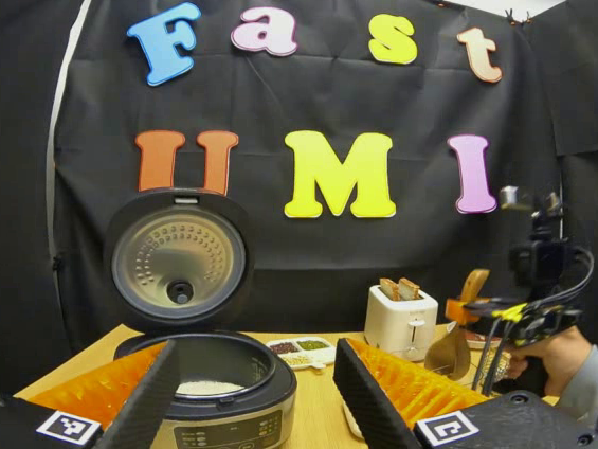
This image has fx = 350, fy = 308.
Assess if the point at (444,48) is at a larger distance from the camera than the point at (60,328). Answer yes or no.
Yes
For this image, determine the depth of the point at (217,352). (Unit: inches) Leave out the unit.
18.8
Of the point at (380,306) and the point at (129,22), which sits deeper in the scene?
point at (129,22)
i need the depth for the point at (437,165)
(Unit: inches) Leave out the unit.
39.0
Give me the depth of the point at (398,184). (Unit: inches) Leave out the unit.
38.9
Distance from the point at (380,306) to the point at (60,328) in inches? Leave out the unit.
36.6
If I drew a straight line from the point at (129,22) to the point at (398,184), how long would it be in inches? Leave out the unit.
43.2
